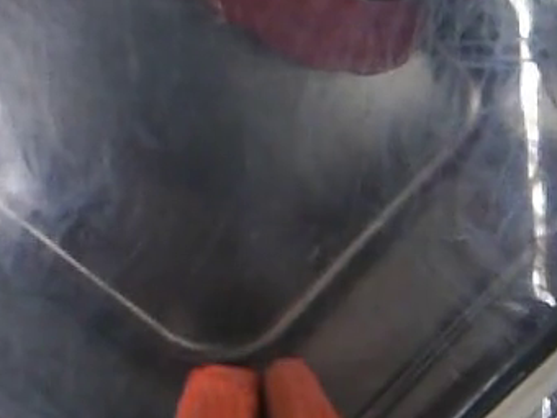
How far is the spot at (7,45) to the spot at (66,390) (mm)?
Best guess: 87 millimetres.

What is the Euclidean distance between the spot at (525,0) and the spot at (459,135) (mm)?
I'd say 36 millimetres.

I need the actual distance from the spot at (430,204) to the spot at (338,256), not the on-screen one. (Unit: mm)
The distance is about 27 millimetres.

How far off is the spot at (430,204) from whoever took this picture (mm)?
Approximately 211 millimetres.

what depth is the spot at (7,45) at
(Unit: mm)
Estimated at 189 millimetres.

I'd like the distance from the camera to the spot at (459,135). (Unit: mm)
That's 209 millimetres.

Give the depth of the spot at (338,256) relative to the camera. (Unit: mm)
It's 210 millimetres away.

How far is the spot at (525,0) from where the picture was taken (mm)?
I'd say 204 millimetres.

